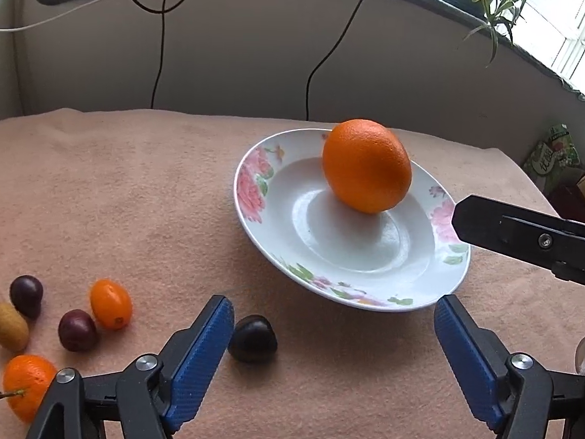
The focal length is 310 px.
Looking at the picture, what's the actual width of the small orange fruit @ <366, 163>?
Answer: 6 cm
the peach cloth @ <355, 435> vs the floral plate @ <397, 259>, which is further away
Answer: the floral plate
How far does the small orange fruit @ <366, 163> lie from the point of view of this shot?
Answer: 21 cm
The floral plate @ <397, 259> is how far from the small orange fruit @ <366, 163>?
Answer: 7 cm
